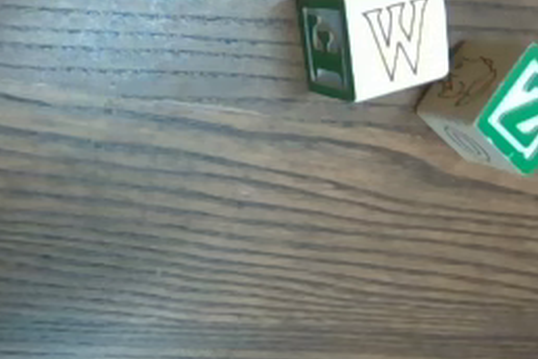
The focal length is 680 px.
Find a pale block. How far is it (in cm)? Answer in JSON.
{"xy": [372, 24], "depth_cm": 18.3}
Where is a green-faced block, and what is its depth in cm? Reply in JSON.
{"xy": [501, 107], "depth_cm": 20.2}
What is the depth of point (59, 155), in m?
0.201
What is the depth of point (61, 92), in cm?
19.5
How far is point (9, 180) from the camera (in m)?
0.199
